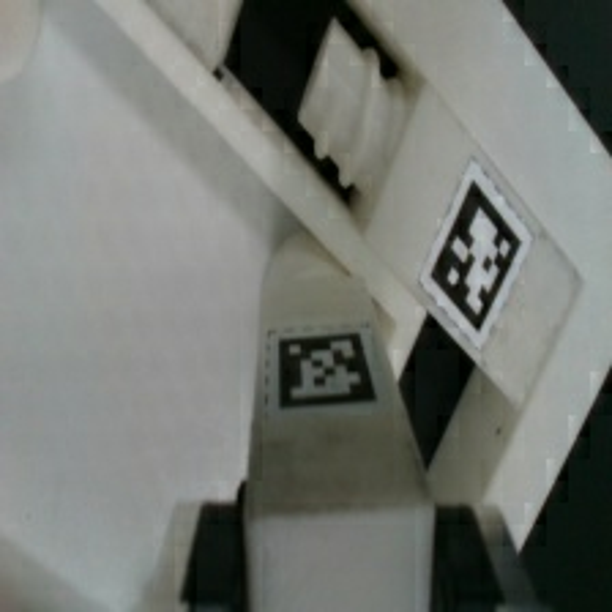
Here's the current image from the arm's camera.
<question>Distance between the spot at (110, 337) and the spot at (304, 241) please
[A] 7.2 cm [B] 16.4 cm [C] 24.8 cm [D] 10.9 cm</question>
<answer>[A]</answer>
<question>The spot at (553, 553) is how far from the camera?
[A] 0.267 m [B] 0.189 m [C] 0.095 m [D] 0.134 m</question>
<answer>[B]</answer>
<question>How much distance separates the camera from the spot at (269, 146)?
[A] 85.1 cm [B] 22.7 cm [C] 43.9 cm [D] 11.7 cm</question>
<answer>[D]</answer>
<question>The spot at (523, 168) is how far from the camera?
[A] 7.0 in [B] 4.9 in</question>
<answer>[B]</answer>
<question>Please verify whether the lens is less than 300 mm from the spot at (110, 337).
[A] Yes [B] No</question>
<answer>[A]</answer>
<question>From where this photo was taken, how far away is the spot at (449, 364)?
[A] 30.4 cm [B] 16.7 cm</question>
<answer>[B]</answer>
